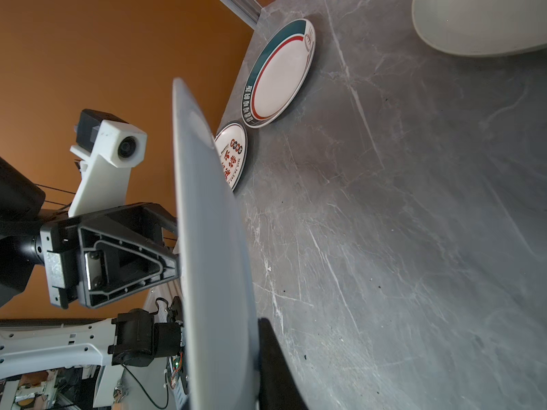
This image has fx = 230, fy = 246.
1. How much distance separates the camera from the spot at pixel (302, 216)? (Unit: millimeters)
The spot at pixel (302, 216) appears at a camera distance of 345 millimeters.
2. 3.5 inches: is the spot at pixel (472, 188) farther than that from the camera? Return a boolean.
True
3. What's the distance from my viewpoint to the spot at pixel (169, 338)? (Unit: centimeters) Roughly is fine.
The camera sees the spot at pixel (169, 338) at a depth of 47 centimeters.
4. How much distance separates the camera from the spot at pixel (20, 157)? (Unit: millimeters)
Relative to the camera, the spot at pixel (20, 157) sits at a depth of 460 millimeters.
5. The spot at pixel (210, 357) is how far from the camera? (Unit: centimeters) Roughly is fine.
In camera coordinates, the spot at pixel (210, 357) has a depth of 5 centimeters.
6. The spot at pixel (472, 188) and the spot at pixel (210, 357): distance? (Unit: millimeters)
Straight-line distance, the spot at pixel (472, 188) to the spot at pixel (210, 357): 250 millimeters.
